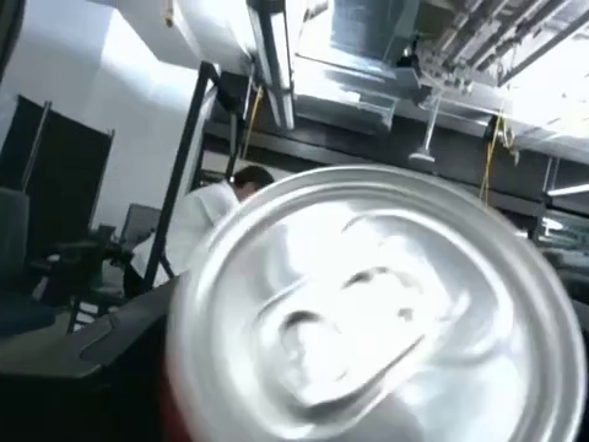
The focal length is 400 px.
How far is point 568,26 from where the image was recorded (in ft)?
8.401

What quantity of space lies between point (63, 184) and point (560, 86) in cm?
408.0

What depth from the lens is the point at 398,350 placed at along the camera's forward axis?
0.065 metres

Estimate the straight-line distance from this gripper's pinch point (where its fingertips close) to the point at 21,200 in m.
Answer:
3.054

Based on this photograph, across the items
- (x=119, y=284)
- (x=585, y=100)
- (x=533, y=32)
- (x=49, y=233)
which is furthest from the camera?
(x=585, y=100)

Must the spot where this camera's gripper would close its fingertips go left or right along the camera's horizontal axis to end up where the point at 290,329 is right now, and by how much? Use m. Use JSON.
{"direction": "left", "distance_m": 0.017}

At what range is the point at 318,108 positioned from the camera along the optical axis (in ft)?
14.422

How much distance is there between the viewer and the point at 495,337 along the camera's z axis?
2.60 inches

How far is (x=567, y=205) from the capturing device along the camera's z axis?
407.9 cm

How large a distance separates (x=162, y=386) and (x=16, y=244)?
3.008 metres

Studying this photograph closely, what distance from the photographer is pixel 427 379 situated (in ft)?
0.209

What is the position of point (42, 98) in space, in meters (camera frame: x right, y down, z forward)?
(-1.870, -0.908, 3.028)

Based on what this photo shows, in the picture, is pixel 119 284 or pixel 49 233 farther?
pixel 49 233

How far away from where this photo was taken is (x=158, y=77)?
3945mm

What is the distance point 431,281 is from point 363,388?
0.022 metres

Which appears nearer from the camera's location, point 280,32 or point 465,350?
point 465,350

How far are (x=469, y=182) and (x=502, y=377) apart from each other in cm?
464.2

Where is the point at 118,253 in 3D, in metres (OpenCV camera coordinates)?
(-0.738, 0.136, 1.714)

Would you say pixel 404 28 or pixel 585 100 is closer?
pixel 404 28

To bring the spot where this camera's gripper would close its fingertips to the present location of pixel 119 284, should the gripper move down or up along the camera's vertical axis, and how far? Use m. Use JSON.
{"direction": "down", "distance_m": 0.241}

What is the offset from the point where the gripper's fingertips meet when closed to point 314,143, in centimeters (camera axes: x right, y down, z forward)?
(21.8, -89.7, 438.2)

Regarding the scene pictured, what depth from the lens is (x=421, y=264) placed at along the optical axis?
72mm

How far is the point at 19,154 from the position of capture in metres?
2.812

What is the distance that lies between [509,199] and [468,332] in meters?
4.763

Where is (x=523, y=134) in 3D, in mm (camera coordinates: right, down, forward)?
(2392, -903, 4013)

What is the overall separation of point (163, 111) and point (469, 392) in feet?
14.132

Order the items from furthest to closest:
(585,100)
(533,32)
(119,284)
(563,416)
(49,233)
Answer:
(585,100), (49,233), (533,32), (119,284), (563,416)
